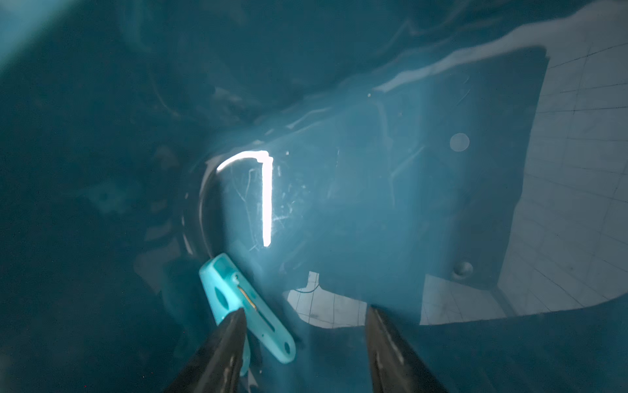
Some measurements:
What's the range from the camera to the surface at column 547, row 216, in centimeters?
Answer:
7.3 cm
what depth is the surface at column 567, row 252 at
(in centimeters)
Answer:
7.2 cm
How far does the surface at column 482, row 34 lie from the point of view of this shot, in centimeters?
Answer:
6.6 cm
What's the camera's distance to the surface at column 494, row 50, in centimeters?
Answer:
6.6 cm
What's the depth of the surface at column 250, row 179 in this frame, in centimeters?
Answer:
9.2 cm
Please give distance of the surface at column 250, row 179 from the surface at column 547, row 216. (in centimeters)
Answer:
10.6 cm
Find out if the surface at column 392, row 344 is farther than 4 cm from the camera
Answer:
yes
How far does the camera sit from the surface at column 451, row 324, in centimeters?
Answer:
8.4 cm
